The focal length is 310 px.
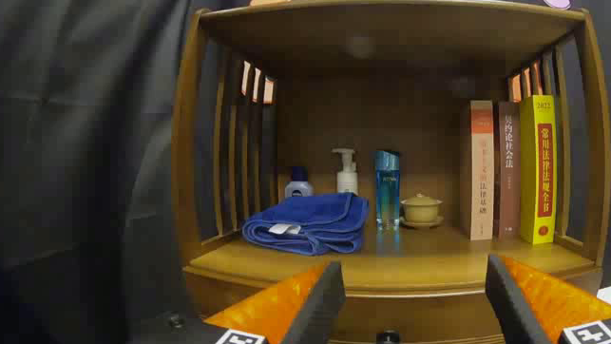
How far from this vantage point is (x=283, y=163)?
2.500ft

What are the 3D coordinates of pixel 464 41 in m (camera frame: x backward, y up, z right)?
(-0.429, 0.255, 0.255)

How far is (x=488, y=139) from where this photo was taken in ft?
1.52

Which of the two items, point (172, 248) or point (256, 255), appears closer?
point (256, 255)

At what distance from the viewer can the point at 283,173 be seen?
76.3 centimetres

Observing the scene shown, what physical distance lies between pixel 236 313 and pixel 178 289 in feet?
3.90

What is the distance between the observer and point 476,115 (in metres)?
0.47

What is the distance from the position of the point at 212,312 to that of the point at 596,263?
1.787ft

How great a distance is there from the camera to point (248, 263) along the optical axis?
44.7 cm

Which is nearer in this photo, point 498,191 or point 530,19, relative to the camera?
point 530,19

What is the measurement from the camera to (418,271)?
0.38 metres

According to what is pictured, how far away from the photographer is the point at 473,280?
0.32m

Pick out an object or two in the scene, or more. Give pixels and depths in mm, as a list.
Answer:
- tall blue bottle [387, 189]: 641 mm
- folded blue towel [309, 222]: 504 mm
- small bottle [299, 182]: 708 mm
- pump bottle [346, 170]: 683 mm
- lidded cup [421, 207]: 590 mm
- countertop [409, 261]: 422 mm

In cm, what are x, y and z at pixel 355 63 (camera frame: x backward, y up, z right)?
(-60.5, 25.8, 9.5)

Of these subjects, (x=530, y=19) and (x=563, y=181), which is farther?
(x=563, y=181)

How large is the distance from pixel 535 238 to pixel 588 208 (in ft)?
0.43

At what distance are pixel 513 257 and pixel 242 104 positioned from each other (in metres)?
0.56

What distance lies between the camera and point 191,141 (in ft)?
1.45
